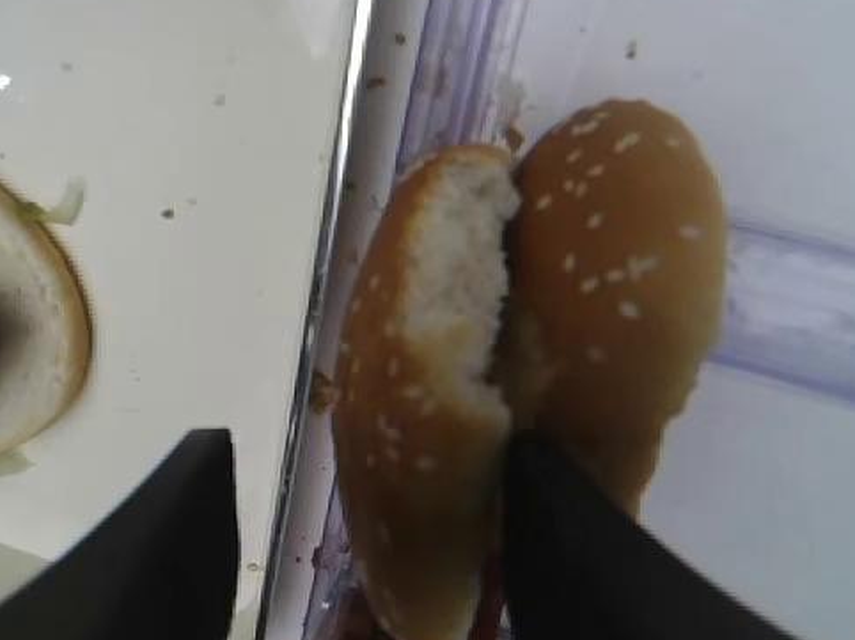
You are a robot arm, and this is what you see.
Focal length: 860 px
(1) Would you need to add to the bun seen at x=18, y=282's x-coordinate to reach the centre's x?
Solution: Yes.
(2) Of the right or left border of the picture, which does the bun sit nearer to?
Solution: Left.
